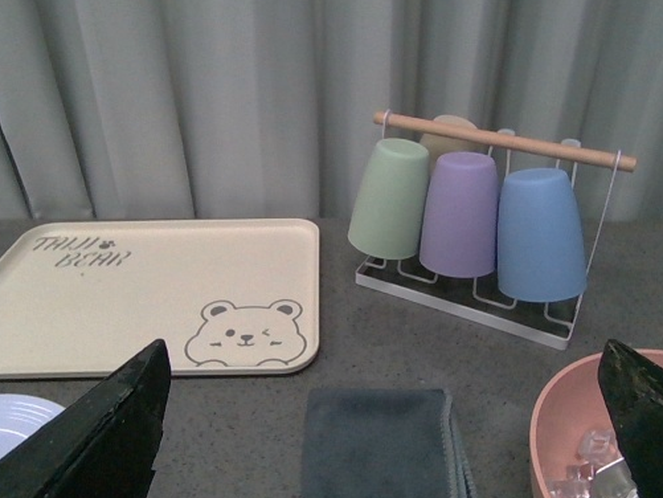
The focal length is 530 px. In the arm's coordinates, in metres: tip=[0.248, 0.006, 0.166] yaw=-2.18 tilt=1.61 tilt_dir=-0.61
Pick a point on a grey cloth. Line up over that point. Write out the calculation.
Grey cloth: at (385, 465)
Going straight down, the gripper lands: below the picture
Error right in the picture ≈ 0.024 m
Error up in the picture ≈ 0.185 m
Picture right, in the arm's axes = (cos(yaw), sin(yaw)) = (cos(-2.18), sin(-2.18)) = (-0.572, -0.820)
Picture up, in the arm's axes = (-sin(yaw), cos(yaw)) = (0.820, -0.572)
Move = error right · picture right + error up · picture up = 0.024 · (-0.572, -0.820) + 0.185 · (0.820, -0.572) = (0.138, -0.125) m
Target = tip + move = (0.248, 0.006) + (0.138, -0.125) = (0.386, -0.119) m
Distance to move = √(0.138² + (-0.125)²) = 0.186 m
Lined up before the move (within 0.02 m)? 0.186 ≥ 0.02, so no
